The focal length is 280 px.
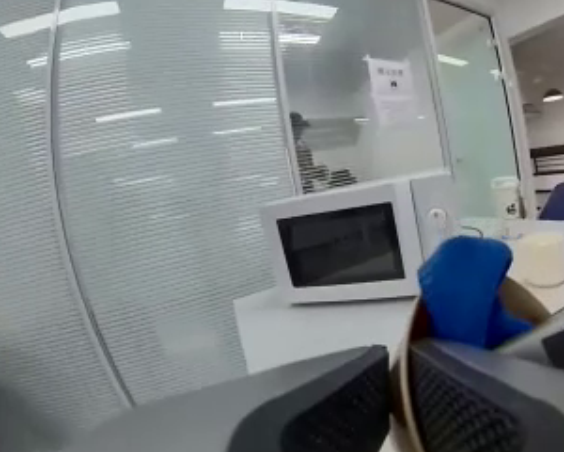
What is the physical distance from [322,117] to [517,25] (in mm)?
2213

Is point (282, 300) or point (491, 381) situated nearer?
point (491, 381)

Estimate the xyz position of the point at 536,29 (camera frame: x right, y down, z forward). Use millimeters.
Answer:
(2095, -1775, 1444)

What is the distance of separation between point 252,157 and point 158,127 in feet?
1.43

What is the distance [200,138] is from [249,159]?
0.776 feet

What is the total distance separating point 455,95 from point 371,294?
1.88 m

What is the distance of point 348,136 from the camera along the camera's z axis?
4.722ft

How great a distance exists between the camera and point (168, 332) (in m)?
1.31

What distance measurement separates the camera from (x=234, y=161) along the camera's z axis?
1322mm

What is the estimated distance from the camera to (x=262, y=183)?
4.449 ft

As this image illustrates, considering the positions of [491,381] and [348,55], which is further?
[348,55]

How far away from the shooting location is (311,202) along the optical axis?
0.59 m

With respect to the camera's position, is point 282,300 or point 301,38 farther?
point 301,38

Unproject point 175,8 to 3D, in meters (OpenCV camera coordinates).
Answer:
(-0.583, -1.003, 1.194)

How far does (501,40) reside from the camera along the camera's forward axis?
1672mm

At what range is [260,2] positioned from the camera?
1270 mm

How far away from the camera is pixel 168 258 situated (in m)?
1.29

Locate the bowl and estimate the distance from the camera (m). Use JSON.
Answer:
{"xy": [408, 415], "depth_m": 0.092}
